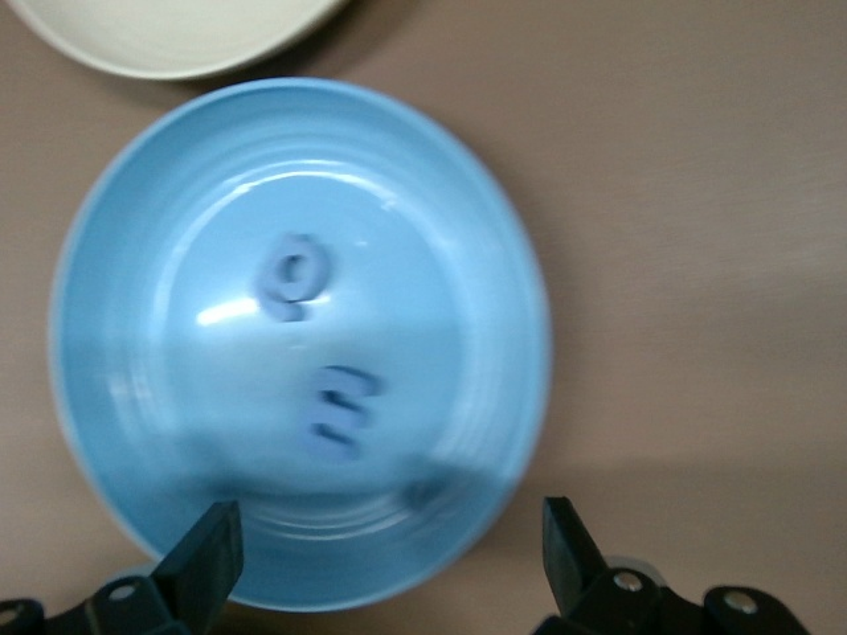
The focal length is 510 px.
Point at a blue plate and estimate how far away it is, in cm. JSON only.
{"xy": [301, 330], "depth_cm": 20.5}
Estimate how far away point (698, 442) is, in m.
0.180
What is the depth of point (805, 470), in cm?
17.3
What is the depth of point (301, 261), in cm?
20.3
